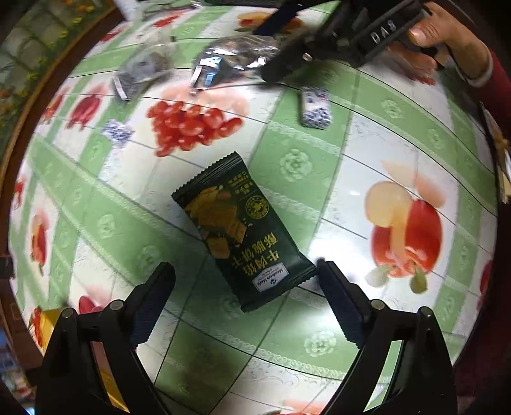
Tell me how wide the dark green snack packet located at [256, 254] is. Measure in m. Measured across, the dark green snack packet located at [256, 254] comes to 0.046 meters.
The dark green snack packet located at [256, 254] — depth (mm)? Looking through the camera, the dark green snack packet located at [256, 254] is about 114 millimeters away.
